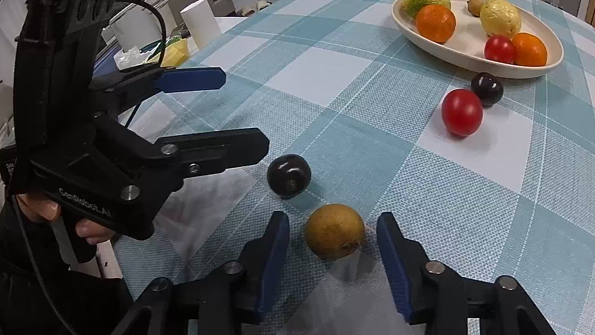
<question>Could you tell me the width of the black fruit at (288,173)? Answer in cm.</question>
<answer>2.5 cm</answer>
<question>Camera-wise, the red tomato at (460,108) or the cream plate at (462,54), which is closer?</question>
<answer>The red tomato, it seems.</answer>
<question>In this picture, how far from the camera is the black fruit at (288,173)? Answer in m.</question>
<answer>I'd estimate 0.137 m.</answer>
